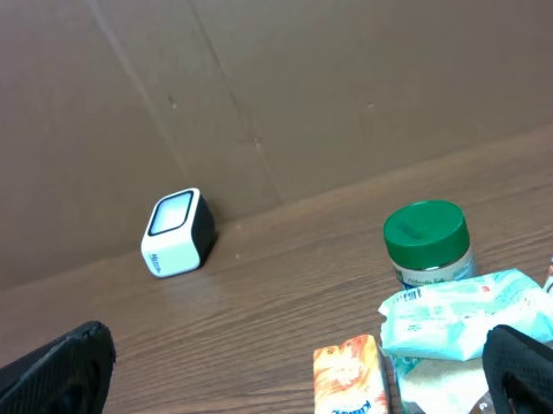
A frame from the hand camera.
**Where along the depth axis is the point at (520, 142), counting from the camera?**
0.511 m

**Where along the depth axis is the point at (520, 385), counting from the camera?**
0.077 m

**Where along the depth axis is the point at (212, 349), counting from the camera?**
0.403 m

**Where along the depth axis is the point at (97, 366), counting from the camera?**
0.091 m

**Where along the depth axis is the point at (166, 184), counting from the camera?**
0.691 m

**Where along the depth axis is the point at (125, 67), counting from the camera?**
0.595 m

